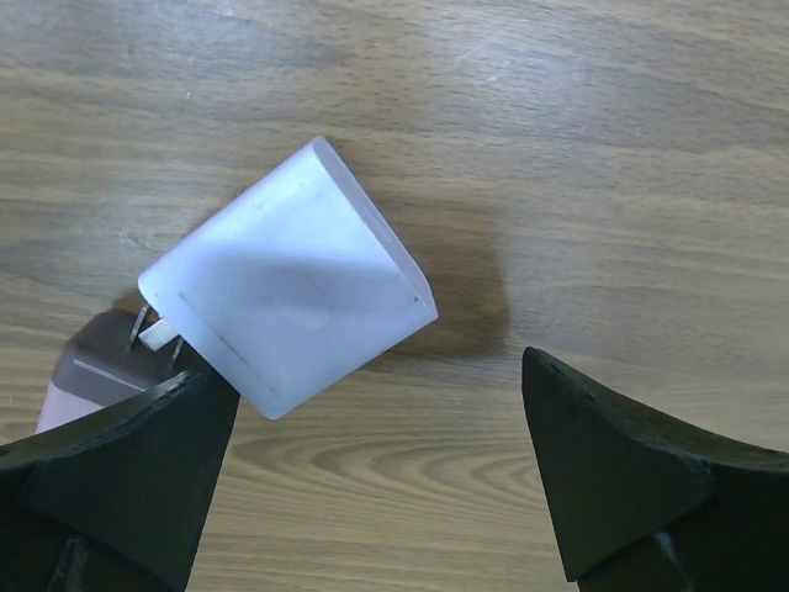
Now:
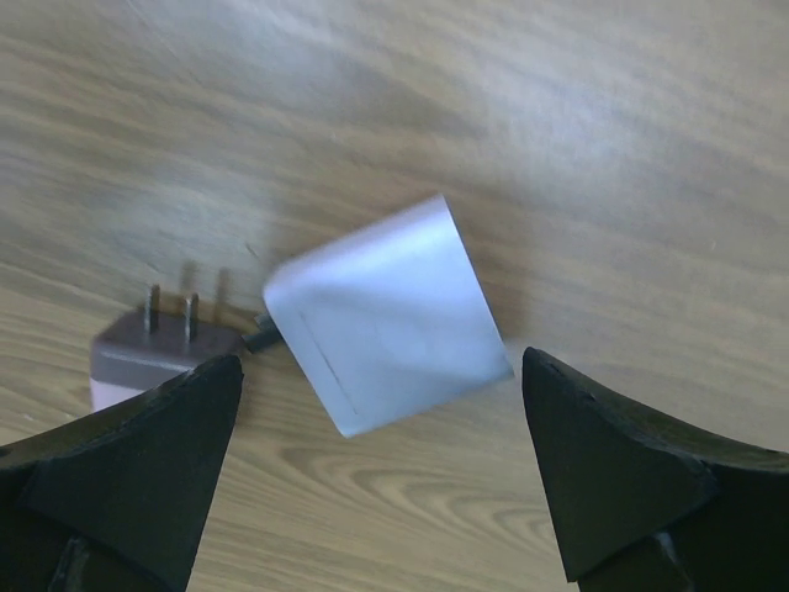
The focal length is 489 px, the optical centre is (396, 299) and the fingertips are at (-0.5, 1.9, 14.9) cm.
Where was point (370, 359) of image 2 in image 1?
[271, 330]
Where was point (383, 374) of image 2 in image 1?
[291, 344]
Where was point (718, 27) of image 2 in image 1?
out of view
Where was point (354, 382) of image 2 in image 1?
[261, 359]
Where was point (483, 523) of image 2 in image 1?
[465, 482]
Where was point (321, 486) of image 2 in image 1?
[285, 477]
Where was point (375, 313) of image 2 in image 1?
[261, 278]
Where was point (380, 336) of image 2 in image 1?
[272, 302]
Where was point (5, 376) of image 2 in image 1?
out of view
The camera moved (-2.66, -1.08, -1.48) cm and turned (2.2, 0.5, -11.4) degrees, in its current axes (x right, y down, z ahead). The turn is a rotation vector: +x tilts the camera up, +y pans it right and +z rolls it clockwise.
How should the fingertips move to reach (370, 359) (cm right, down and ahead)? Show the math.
In image 1: (271, 330)
Lens distortion: small
Corrected for the turn = (271, 330) rotated by (-2.2, -0.5, 11.4) degrees = (261, 323)
Shift in x = 261 − 370 = -109 px
Pixels from centre = 261 − 396 = -135 px
Depth = (focal length × move right − pixels from centre × move ahead) / shift = (489 × (-2.66) − (-135) × (-1.48)) / (-109) = (-1300.74 − 199.8) / (-109) = -1500.54 / (-109) = 13.8 cm
Right of the camera = (x − centre x) × depth / focal length = (370 − 396) × 13.8 / 489 = -0.7 cm
Down from the camera = (y − centre y) × depth / focal length = (359 − 299) × 13.8 / 489 = 1.7 cm
Offset = (right, down, depth) − fingertips = (-0.7, 1.7, 13.8) − (-0.5, 1.9, 14.9) = (-0.2, -0.2, -1.1) cm
Is that point where the fingertips would close? maybe
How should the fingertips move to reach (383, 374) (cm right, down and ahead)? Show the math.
In image 1: (291, 344)
Lens distortion: small
Corrected for the turn = (291, 344) rotated by (-2.2, -0.5, 11.4) degrees = (277, 341)
Shift in x = 277 − 383 = -106 px
Pixels from centre = 277 − 396 = -119 px
Depth = (focal length × move right − pixels from centre × move ahead) / shift = (489 × (-2.66) − (-119) × (-1.48)) / (-106) = (-1300.74 − 176.12) / (-106) = -1476.86 / (-106) = 13.9 cm
Right of the camera = (x − centre x) × depth / focal length = (383 − 396) × 13.9 / 489 = -0.4 cm
Down from the camera = (y − centre y) × depth / focal length = (374 − 299) × 13.9 / 489 = 2.1 cm
Offset = (right, down, depth) − fingertips = (-0.4, 2.1, 13.9) − (-0.5, 1.9, 14.9) = (0.1, 0.2, -1.0) cm
Is that point where the fingertips would close? yes
